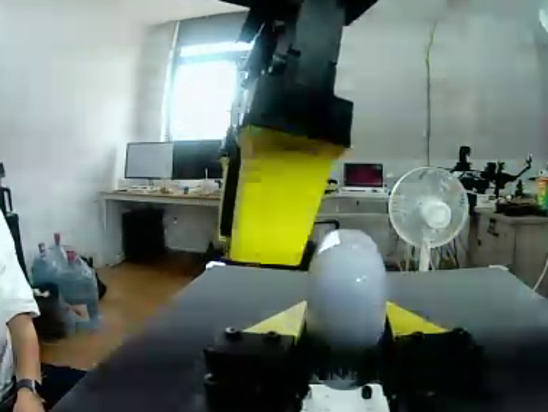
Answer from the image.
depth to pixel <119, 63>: 100 inches
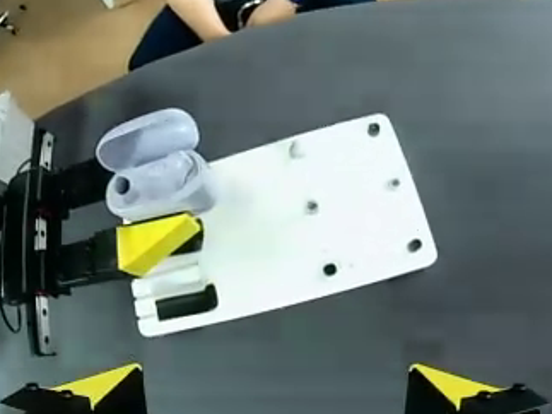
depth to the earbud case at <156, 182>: 6 inches
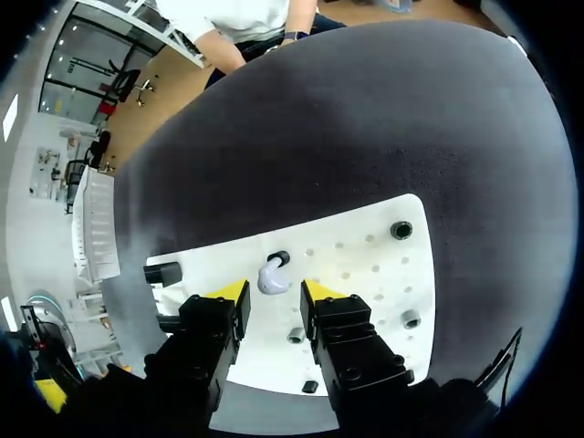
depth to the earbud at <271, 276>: 4 inches
